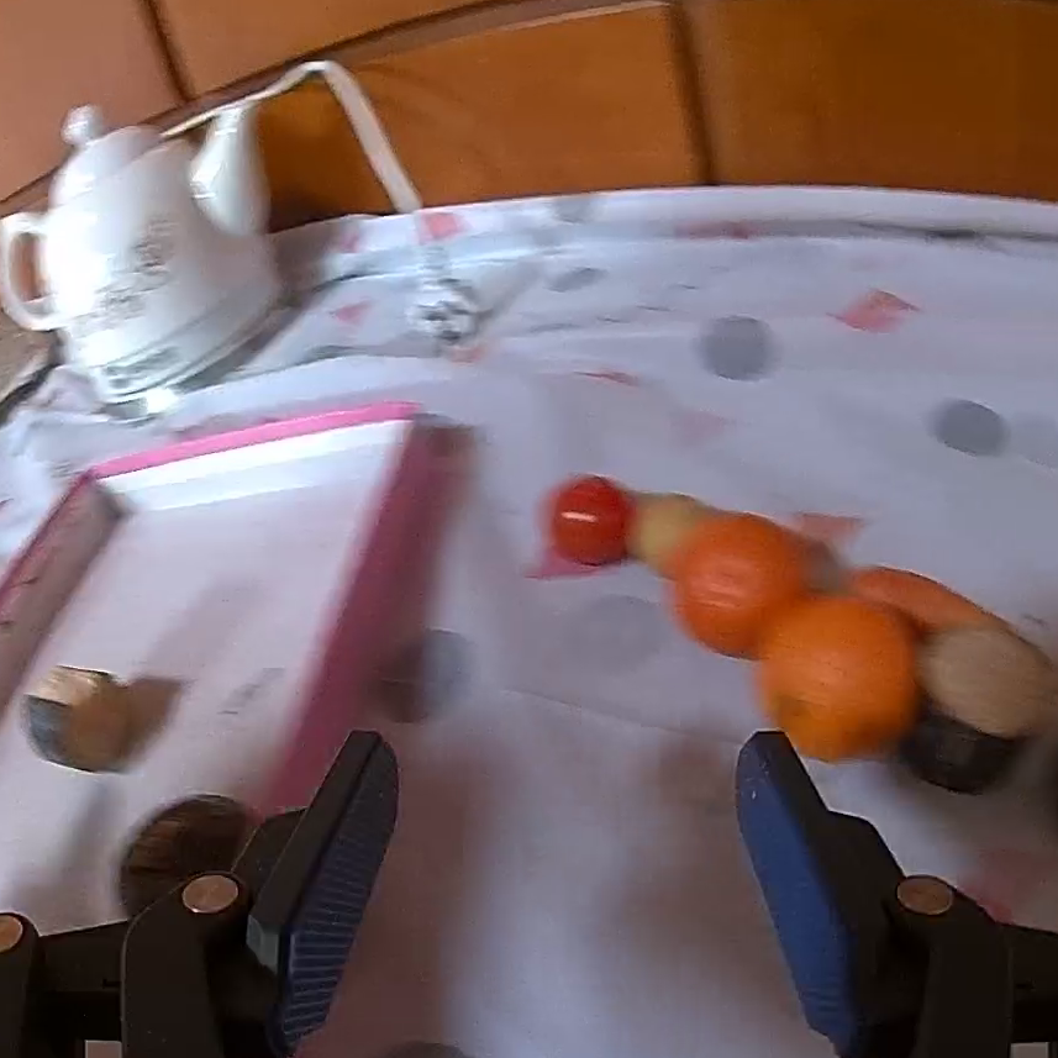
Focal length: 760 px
To fit around the red tomato at (x=590, y=520), the fingers should spread 2.8 cm.
The red tomato at (x=590, y=520) is at a depth of 23.3 cm.
